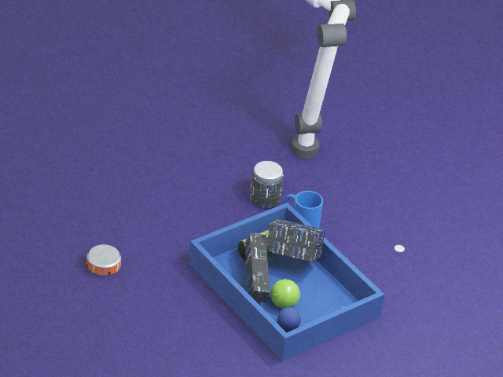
i need the depth for the jar at (266, 184)
Give it in cm.
=> Around 466 centimetres
In this picture, how far from the camera is the spot at (216, 225), in cm?
=> Around 465 centimetres
What's the z-distance of the spot at (57, 284) from the camera, in cm?
=> Around 443 centimetres
Estimate the true distance between the jar at (266, 184) and the can at (104, 260). Give it in cm.
=> Around 49 centimetres
Distance of the spot at (346, 300) from the lens, in cm?
=> Around 447 centimetres
What's the range from the camera to the can at (104, 260), in cm?
=> Around 446 centimetres
distance from camera to the box at (257, 267), in cm?
=> Around 443 centimetres
At what distance from the camera does the spot at (316, 129) appear, in cm?
=> Around 485 centimetres
